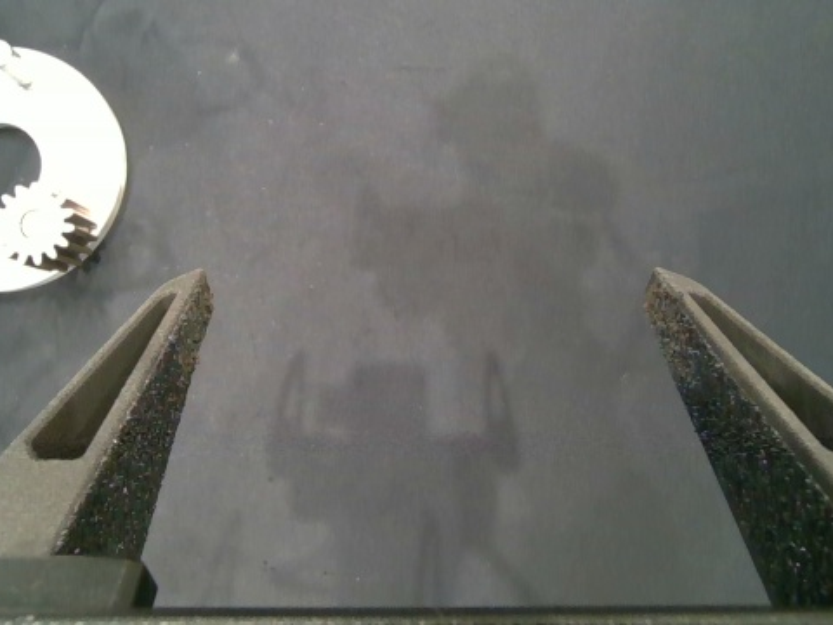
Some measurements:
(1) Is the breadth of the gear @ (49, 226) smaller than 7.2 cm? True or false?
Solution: True.
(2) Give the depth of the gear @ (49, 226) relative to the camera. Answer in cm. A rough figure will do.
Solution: Around 29 cm.
